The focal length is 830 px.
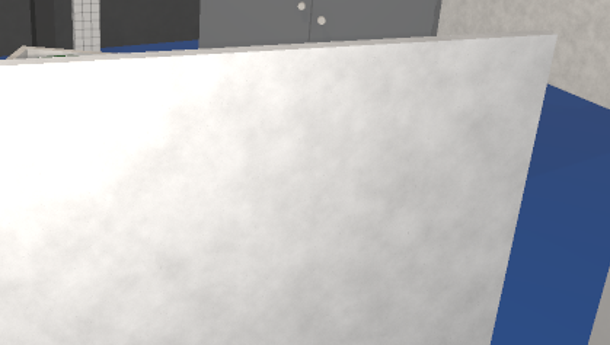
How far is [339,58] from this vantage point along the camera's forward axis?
92.6 centimetres

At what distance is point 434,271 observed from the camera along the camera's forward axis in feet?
3.67

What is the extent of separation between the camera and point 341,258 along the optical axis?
3.429 ft

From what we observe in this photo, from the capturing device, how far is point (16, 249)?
858mm

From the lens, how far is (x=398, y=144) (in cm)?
100.8

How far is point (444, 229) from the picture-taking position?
3.593ft
